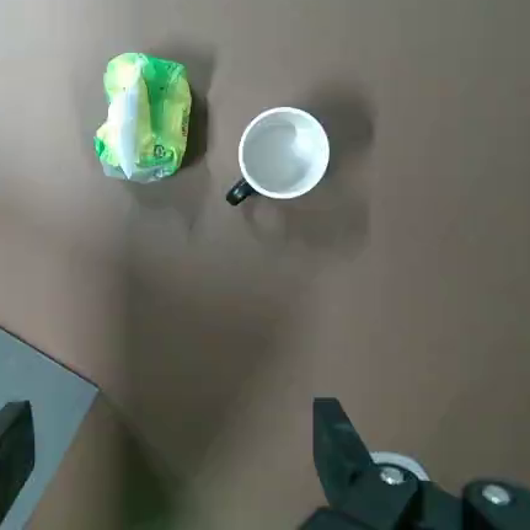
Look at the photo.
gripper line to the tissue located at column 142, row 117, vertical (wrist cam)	up: 0.14 m
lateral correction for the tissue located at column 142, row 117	left
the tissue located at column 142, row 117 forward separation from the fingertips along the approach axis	0.38 m
